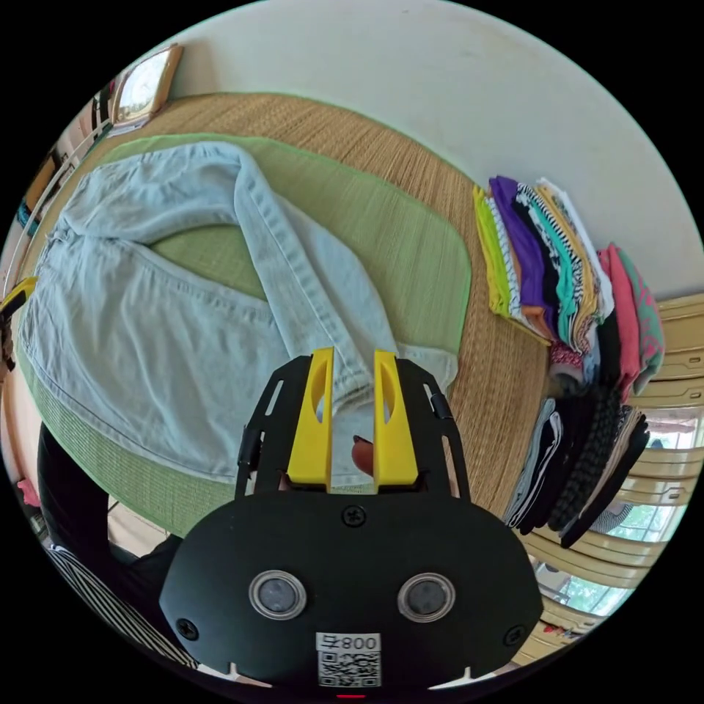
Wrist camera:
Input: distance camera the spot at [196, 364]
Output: The camera is 215 millimeters from the spot at [196, 364].
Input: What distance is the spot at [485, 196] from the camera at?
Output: 400 millimeters.
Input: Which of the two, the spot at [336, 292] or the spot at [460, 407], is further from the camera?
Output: I think the spot at [460, 407].
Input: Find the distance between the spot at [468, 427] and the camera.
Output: I'd say 351 millimeters.
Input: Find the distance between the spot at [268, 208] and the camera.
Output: The spot at [268, 208] sits about 240 millimeters away.
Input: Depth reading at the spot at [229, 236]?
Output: 237 millimeters from the camera.
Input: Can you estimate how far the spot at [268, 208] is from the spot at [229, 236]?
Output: About 71 millimeters.
